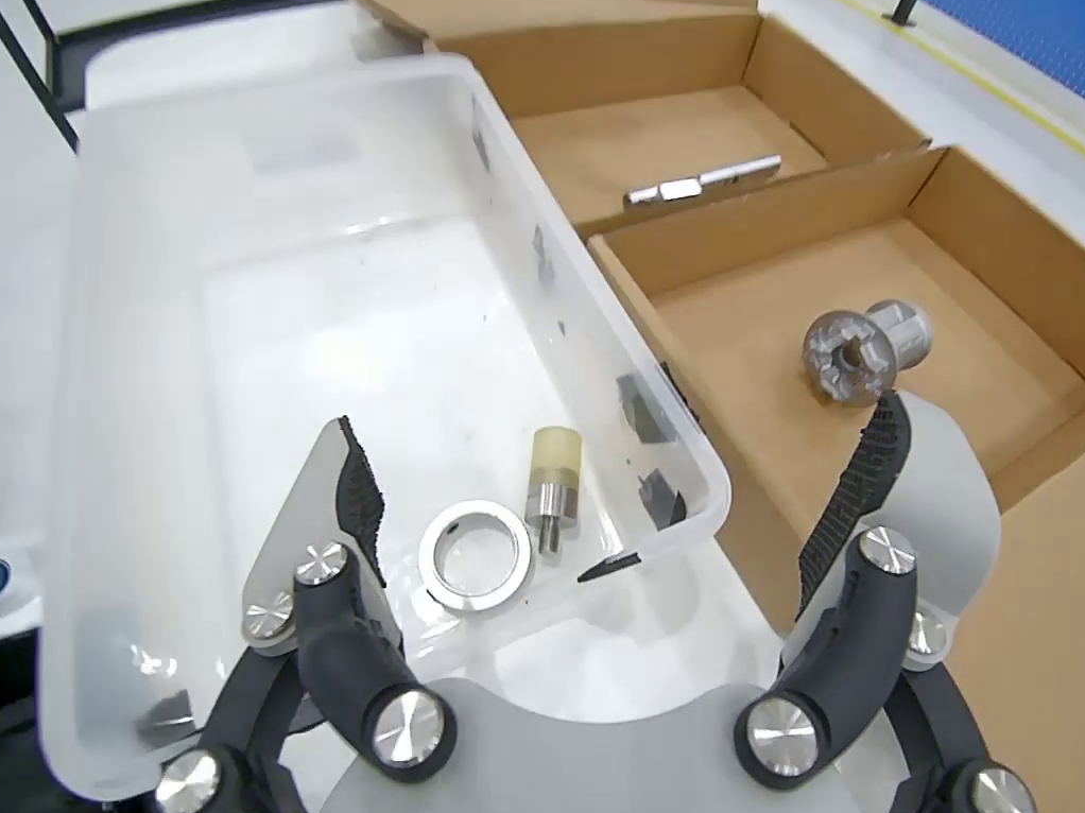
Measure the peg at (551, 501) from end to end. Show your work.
Actual size ~ 6.2 cm
Edges: (549, 556), (556, 426)
Size in the image = sqrt((556 - 549)**2 + (556 - 426)**2) = 130 px
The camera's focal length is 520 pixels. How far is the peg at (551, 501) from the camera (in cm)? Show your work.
Distance from the camera = focal length * actual size / size in the image = 520 * 6.2 / 130 = 24.8 cm
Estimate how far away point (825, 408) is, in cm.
30.8
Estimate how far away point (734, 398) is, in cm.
30.4
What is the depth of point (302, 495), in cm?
9.6
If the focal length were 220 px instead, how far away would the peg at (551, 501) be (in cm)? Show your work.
Distance from the camera = focal length * actual size / size in the image = 220 * 6.2 / 130 = 10.5 cm
